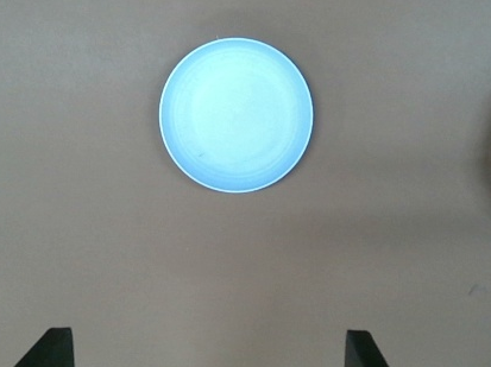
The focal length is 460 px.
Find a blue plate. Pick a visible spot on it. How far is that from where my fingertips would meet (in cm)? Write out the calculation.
Where the fingertips would meet: at (209, 357), depth ≈ 16.4 cm
Blue plate: at (235, 101), depth ≈ 61.4 cm
Forward = object depth − fingertip depth = 61.4 − 16.4 = 45.0 cm
Right of the fingertips ≈ 0.8 cm
Down from the fingertips ≈ -17.1 cm
Distance = √(forward² + right² + down²) = √(45.0² + 0.8² + (-17.1)²) = 48.1 cm
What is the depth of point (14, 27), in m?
0.607
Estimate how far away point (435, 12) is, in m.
0.592
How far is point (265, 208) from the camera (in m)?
0.644
